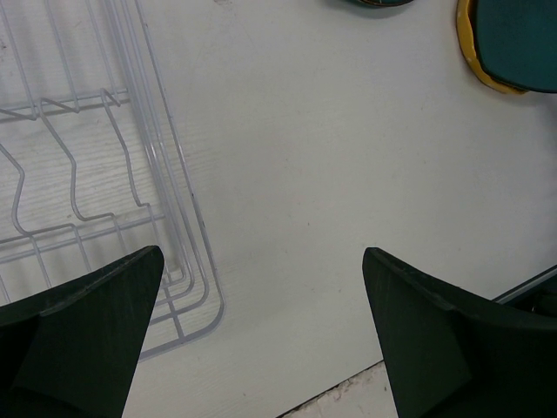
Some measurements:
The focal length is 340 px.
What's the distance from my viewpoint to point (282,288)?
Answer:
About 366 millimeters
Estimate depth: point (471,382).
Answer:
About 69 millimeters
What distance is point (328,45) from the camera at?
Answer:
About 376 millimeters
